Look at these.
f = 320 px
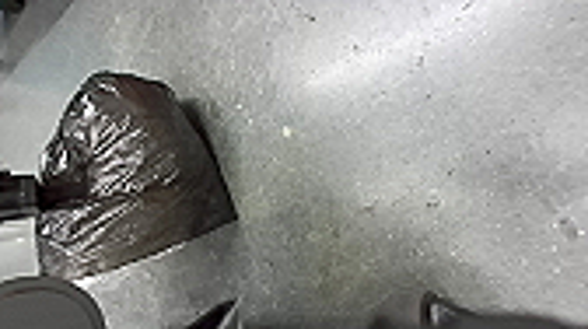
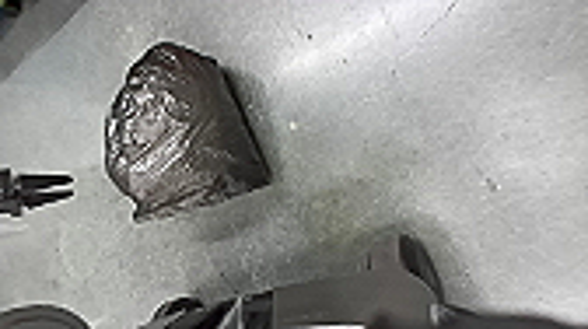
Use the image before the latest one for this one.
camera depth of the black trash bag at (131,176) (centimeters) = 45.2
